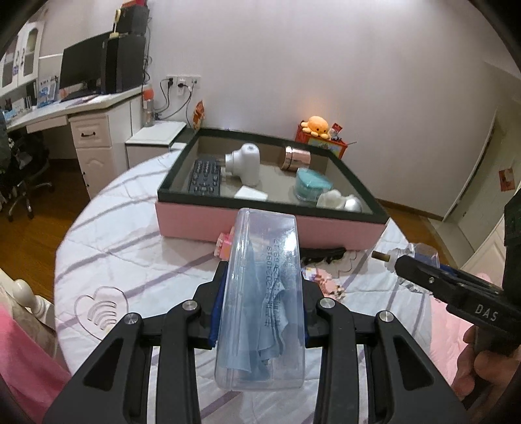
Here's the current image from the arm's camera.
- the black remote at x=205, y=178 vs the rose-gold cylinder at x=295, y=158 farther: The rose-gold cylinder.
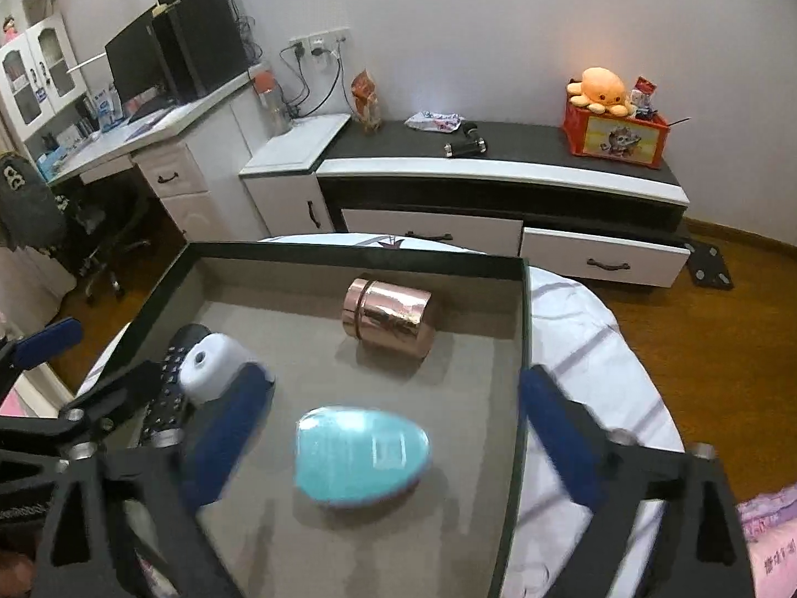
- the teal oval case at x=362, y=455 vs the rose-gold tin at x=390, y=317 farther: The rose-gold tin.
